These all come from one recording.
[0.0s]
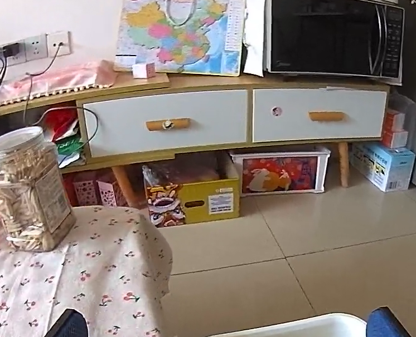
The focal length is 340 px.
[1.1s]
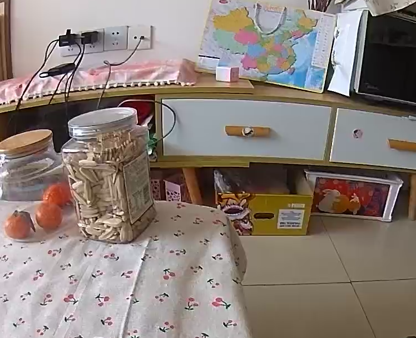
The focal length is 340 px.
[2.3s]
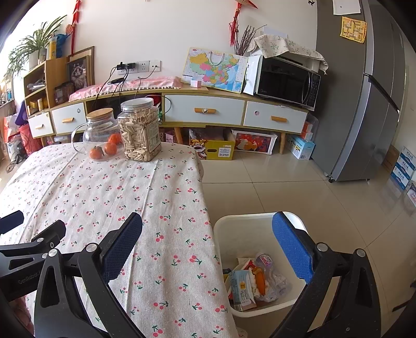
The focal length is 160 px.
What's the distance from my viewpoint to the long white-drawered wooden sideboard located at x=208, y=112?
90.3 cm.
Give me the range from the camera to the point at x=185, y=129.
100.4 cm.
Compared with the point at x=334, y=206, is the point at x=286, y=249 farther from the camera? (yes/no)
No.
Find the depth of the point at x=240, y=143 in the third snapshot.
109.2 cm.
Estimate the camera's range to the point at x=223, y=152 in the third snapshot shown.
97.9 cm.
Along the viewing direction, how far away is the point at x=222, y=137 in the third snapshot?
113.2 cm.
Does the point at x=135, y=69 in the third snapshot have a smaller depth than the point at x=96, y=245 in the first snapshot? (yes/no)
No.
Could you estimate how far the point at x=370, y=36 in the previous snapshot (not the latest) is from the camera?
78.9 cm.
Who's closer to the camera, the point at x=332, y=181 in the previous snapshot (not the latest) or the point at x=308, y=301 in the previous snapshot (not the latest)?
The point at x=308, y=301 in the previous snapshot (not the latest).
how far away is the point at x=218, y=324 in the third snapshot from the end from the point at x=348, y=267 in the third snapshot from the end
37.6 cm.
